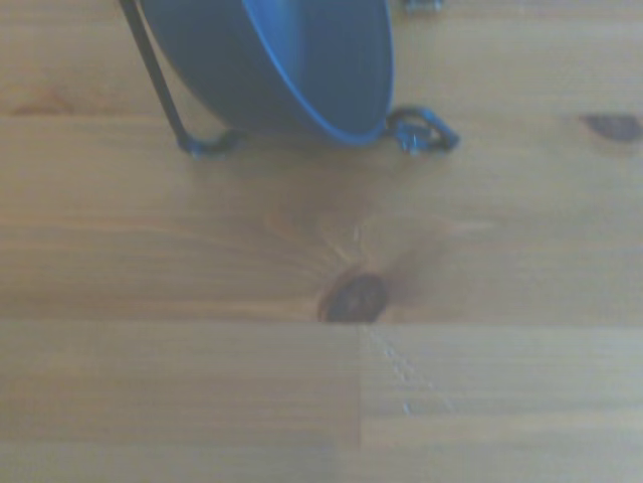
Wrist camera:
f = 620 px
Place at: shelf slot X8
Does point (316, 422) lie beyond 20 cm of the camera? Answer: Yep
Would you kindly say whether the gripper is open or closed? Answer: Can't tell, no gripper visible
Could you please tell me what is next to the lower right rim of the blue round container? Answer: A small looped piece that looks like metal is next to the rim.
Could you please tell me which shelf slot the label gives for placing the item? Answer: Slot X8
Say how far the bowl at (292, 60) is from the dark knot at (354, 299). Answer: 11.2 cm
Compute the depth of the dark knot at (354, 299) in camera coordinates. Answer: 26.0 cm
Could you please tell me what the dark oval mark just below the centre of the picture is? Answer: It is a knot in the wood.
Tell me the distance from the viewpoint to point (98, 193). Answer: 27.9 cm
